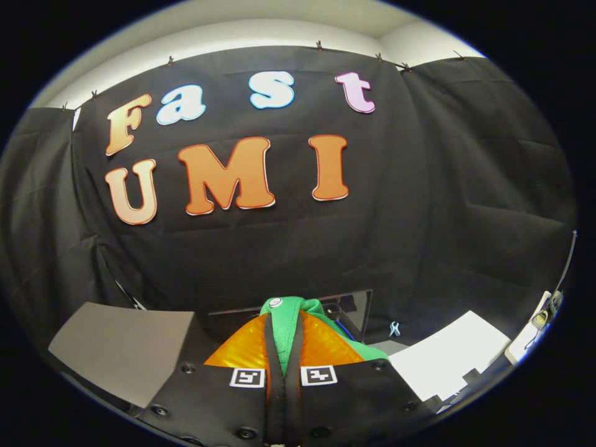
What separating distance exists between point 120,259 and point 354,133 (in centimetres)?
145.4

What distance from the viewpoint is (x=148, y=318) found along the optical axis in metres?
0.33

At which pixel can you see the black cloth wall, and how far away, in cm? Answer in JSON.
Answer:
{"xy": [439, 217], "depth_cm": 88.8}

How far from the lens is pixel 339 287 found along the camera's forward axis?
0.99m

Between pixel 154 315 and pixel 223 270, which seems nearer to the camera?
pixel 154 315

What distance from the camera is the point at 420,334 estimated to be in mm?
976

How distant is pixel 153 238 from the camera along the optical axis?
0.80 metres

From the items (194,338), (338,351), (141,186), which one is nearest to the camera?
(338,351)

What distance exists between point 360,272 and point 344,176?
1.803 ft

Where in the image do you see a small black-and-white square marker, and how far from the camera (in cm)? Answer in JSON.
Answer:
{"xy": [247, 377], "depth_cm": 5.5}

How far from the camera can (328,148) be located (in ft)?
2.67

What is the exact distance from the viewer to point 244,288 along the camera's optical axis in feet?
3.00

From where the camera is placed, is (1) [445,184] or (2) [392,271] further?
(2) [392,271]

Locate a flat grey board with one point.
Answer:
[123, 351]

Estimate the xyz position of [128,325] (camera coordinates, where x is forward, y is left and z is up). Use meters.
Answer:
(0.289, 0.397, -0.275)

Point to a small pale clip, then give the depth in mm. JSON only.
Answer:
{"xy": [395, 329], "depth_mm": 1084}

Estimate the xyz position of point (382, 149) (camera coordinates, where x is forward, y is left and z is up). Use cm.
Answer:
(84.9, -40.3, 40.5)

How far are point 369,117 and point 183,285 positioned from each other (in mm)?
1335

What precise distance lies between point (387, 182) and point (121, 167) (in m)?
1.28

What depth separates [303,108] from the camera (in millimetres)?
756

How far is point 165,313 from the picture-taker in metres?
0.36
